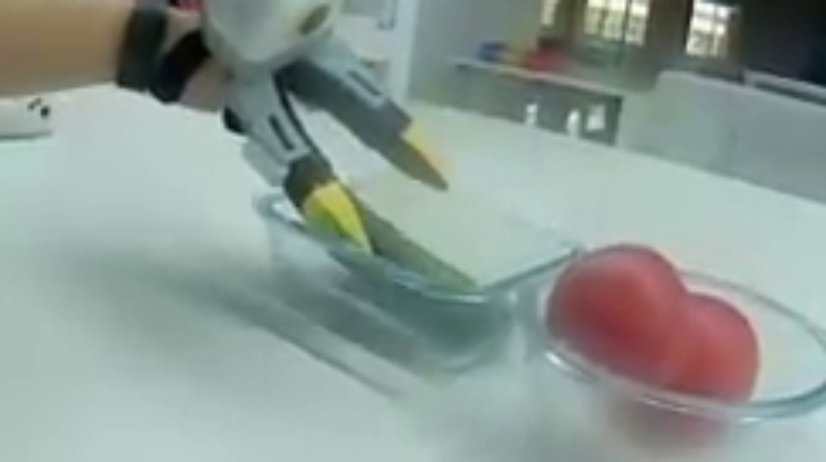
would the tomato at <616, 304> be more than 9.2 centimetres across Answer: No
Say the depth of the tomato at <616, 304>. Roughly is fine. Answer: 30 centimetres
